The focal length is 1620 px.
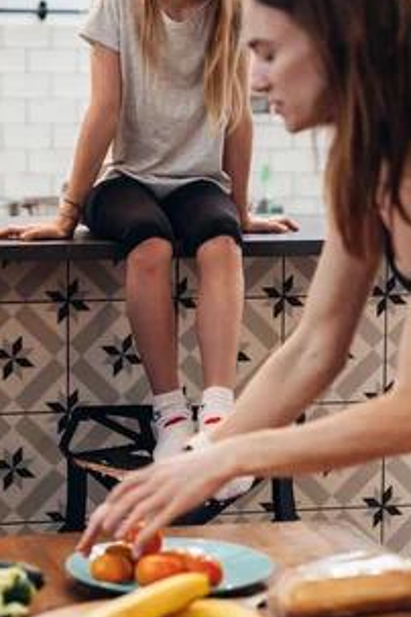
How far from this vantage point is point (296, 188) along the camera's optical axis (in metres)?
7.07

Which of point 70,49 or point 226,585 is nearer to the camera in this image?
point 226,585

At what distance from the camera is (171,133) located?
3881mm

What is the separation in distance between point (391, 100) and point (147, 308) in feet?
5.33

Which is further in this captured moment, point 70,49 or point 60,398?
point 70,49

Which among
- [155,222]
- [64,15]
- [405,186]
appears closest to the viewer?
[405,186]

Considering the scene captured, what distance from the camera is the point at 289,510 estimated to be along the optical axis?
3.63 metres

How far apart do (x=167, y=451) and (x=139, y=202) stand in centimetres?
57

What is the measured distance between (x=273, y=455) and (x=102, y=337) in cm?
188

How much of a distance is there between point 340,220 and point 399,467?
6.48 feet

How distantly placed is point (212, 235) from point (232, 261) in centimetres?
7

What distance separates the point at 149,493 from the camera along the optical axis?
6.36 feet

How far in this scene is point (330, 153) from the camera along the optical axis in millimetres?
2041

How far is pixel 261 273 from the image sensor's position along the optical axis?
3857mm

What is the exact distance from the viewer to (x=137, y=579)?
207 centimetres

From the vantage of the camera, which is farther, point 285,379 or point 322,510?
point 322,510

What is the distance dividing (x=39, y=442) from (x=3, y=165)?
3144 mm

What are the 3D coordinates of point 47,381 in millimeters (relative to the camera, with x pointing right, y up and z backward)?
(-366, -170, -3756)

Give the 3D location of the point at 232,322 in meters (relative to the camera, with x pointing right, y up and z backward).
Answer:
(0.06, -0.03, -3.57)

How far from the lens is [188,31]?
3.87m

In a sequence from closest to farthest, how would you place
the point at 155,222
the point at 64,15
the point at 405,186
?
1. the point at 405,186
2. the point at 155,222
3. the point at 64,15

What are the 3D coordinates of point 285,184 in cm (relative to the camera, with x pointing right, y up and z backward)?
(35, 54, -704)

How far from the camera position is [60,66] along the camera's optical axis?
6788mm
